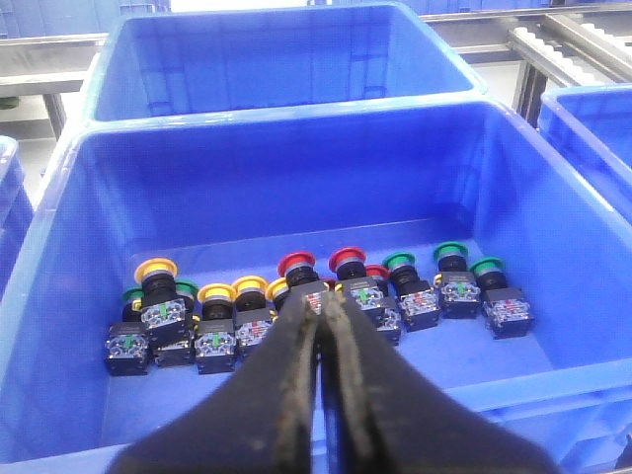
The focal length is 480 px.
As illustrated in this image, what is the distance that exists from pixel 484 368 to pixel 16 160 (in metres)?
0.46

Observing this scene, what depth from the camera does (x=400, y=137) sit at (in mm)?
513

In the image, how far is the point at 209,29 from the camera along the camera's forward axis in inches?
28.30

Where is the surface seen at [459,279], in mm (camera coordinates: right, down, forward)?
(143, 65, 485)

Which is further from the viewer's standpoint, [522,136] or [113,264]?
[113,264]

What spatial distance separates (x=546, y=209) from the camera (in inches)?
16.89

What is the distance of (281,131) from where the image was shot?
482 mm

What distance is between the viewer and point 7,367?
26.8 centimetres

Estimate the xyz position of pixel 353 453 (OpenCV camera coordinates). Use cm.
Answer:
(0.6, 3.6, 7.4)

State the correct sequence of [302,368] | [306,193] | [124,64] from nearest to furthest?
[302,368]
[306,193]
[124,64]

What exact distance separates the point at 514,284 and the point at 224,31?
534 millimetres

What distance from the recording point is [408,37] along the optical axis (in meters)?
0.70

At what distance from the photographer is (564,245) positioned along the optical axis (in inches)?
16.12

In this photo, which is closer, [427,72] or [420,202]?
[420,202]

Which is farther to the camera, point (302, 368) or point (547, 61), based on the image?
point (547, 61)

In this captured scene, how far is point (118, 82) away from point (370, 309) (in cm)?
42.4

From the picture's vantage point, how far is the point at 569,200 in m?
0.40

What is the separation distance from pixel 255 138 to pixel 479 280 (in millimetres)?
266

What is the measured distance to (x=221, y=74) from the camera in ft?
2.50

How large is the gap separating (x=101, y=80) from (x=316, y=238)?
11.82 inches

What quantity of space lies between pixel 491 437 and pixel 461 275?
44.4cm

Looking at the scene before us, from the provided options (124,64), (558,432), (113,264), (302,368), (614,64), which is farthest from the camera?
(614,64)

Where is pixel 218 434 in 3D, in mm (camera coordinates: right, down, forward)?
(-13, 29, 64)
